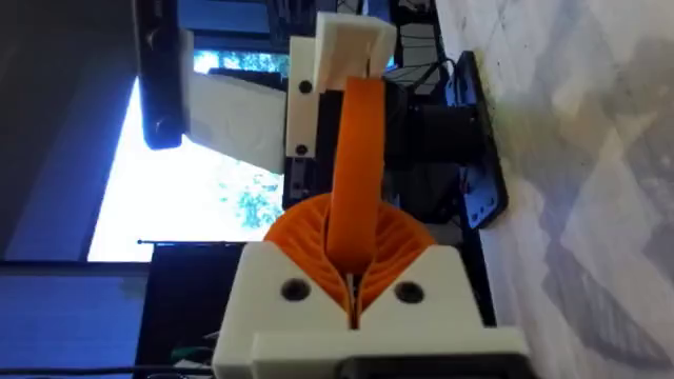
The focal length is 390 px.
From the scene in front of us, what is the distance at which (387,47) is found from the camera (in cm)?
18.0

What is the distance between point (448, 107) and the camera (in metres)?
0.413

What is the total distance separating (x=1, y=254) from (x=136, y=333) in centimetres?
89.9

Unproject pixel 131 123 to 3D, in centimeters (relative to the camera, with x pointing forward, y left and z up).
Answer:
(265.4, 145.1, 41.6)

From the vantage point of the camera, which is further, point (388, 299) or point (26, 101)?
point (26, 101)

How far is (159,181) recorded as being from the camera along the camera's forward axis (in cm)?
251.9

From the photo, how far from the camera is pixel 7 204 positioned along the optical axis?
225.9 cm

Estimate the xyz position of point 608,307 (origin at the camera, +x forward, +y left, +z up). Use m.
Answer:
(0.235, -0.163, -0.076)

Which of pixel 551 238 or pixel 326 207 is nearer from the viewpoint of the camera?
pixel 326 207

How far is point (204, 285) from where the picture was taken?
70.21 inches

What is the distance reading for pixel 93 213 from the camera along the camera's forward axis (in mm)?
2314

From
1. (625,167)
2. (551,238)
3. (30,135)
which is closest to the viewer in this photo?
(625,167)

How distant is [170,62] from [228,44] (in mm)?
3060

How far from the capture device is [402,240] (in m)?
0.170

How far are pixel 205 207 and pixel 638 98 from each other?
2531 millimetres

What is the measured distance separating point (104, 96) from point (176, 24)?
9.512 ft

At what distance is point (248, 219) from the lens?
2529 mm

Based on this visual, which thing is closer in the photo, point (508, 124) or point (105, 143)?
point (508, 124)

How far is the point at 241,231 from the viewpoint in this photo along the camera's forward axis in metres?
2.492

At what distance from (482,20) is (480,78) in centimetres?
6.3

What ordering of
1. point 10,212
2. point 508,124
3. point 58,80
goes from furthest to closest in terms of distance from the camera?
point 58,80
point 10,212
point 508,124

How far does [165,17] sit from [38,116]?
2.959 meters

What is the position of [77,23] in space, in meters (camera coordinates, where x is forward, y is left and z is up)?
(2.910, 1.999, 1.215)
